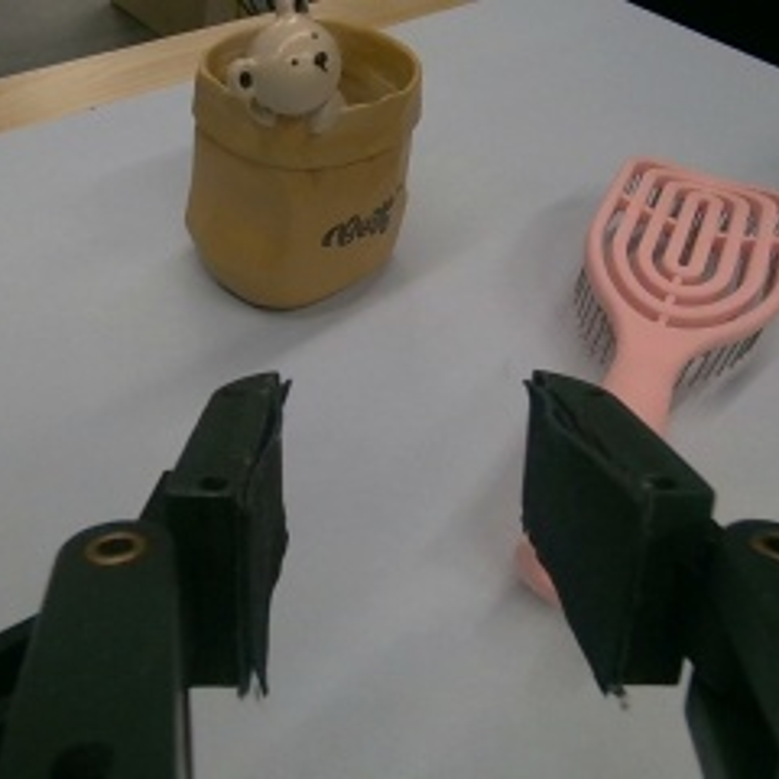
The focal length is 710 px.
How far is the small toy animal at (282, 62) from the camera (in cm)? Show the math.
True size ≈ 3.1 cm
Opposite edges: (252, 40), (338, 104)
Size in the image = sqrt((338 - 252)^2 + (104 - 40)^2) = 107 px
Distance = focal length * true size / size in the image = 710 * 3.1 / 107 = 20.6 cm
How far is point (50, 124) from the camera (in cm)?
34.2
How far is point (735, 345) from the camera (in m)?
0.24
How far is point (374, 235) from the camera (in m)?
0.26
